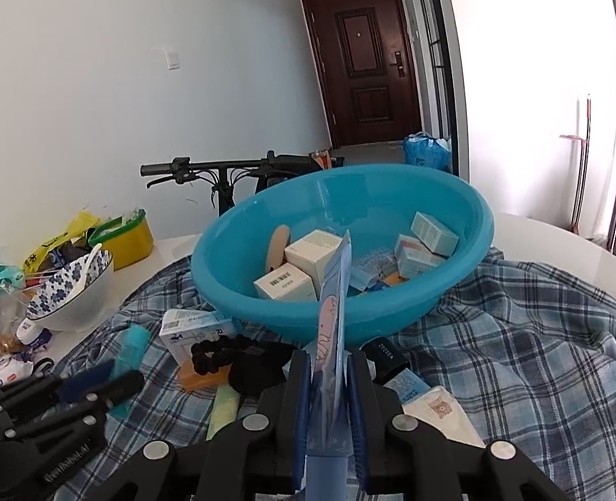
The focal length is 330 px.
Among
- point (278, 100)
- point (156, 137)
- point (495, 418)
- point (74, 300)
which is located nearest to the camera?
point (495, 418)

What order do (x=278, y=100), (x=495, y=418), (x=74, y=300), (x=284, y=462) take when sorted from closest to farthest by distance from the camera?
(x=284, y=462) < (x=495, y=418) < (x=74, y=300) < (x=278, y=100)

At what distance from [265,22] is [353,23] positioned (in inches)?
64.90

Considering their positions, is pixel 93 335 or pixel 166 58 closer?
pixel 93 335

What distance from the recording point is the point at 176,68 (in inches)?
49.75

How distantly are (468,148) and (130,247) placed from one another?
146.2cm

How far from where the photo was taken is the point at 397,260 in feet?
1.200

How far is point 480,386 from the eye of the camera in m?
0.228

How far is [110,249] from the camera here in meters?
0.598

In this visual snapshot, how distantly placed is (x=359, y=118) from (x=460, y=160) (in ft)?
8.757

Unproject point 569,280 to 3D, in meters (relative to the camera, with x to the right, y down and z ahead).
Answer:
(0.299, 0.028, 0.281)

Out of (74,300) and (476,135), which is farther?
(476,135)

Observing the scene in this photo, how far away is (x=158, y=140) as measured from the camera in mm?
1195

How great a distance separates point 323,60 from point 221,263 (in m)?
4.074

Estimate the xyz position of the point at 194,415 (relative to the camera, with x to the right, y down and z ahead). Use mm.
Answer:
(-114, 158, 273)

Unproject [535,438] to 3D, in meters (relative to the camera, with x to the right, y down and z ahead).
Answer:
(0.171, 0.138, 0.168)

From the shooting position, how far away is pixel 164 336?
313 mm

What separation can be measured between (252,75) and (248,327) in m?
2.167

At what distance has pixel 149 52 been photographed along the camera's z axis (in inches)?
42.39

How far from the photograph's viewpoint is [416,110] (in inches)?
145.32

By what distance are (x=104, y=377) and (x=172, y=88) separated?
1.433 m

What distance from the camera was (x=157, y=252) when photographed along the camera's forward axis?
0.659m
